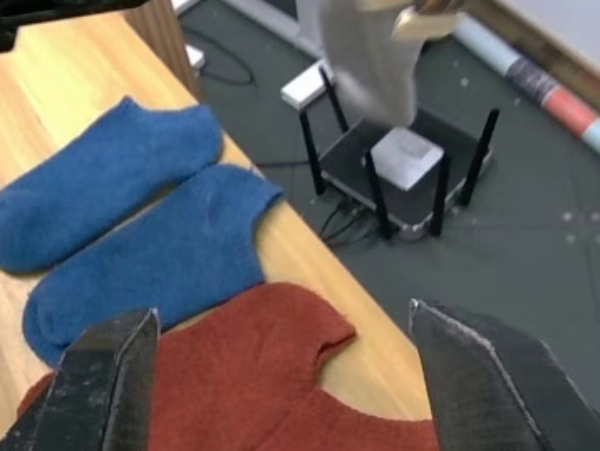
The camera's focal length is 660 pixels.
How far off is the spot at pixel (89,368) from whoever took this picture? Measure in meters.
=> Somewhere near 0.073 meters.
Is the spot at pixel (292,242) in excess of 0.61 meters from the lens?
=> no
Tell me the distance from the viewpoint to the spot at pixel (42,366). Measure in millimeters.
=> Roughly 369 millimeters.
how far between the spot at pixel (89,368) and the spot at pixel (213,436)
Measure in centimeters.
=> Just about 27.5 centimeters.
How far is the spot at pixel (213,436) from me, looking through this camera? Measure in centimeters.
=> Maybe 33.2 centimeters.
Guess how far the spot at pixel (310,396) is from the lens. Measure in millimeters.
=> Around 335 millimeters.
